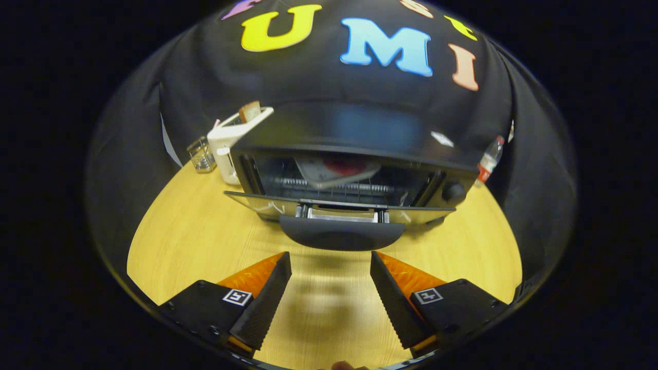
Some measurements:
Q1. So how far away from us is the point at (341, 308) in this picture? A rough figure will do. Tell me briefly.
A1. Close to 171 millimeters.

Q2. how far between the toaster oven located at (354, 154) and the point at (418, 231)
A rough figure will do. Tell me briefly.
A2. Somewhere around 238 millimeters.

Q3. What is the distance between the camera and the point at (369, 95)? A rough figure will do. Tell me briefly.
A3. I'd estimate 532 millimeters.

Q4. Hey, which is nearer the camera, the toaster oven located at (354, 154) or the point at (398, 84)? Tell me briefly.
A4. It's the toaster oven located at (354, 154).

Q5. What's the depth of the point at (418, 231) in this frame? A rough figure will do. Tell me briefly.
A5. 290 millimeters or so.

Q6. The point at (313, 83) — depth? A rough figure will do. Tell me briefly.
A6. Depth: 493 millimeters.

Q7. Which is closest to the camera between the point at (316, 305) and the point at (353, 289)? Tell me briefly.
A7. The point at (316, 305) is closer to the camera.

